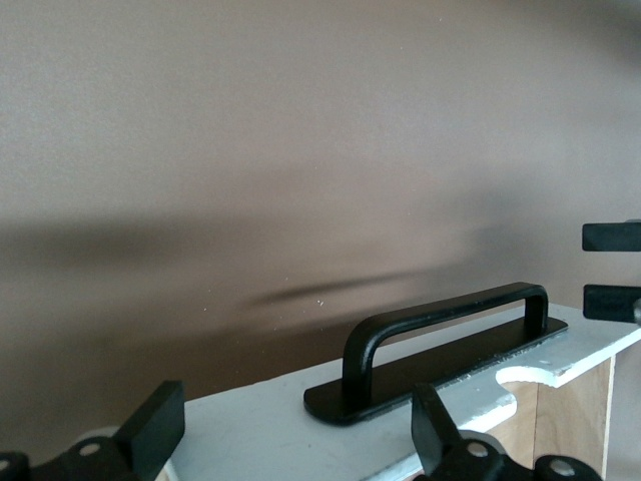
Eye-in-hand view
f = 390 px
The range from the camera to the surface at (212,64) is 25.2 cm.
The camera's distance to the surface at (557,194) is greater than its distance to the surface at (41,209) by 35.9 cm.
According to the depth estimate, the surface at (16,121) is 19.9 cm from the camera.
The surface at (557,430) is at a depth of 33.3 cm.
